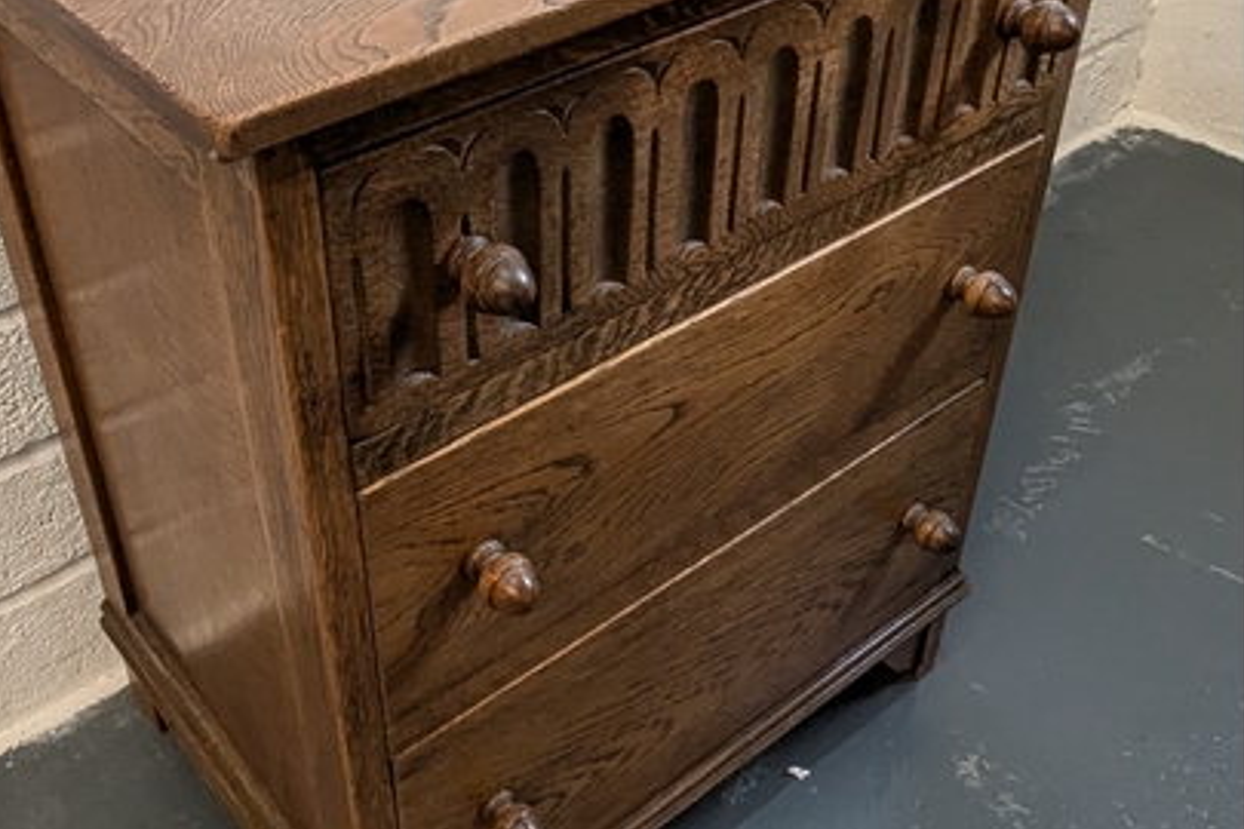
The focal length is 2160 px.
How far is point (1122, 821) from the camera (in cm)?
161.9
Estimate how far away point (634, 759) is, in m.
1.459
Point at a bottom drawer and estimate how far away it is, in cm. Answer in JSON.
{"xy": [674, 680], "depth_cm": 144.0}
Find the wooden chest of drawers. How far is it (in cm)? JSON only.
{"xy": [526, 250], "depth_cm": 115.9}
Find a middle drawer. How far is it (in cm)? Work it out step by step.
Position in the image: (674, 449)
Edge pixels: (379, 646), (1030, 210)
Span in pixels = sqrt((1030 - 379)**2 + (646 - 210)**2) = 784 px
Real span ~ 47.5 cm
Depth = focal length * real span / span in pixels = 2160 * 47.5 / 784 = 130.9 cm
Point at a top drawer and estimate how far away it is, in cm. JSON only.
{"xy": [674, 170], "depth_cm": 119.0}
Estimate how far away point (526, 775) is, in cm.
137.2
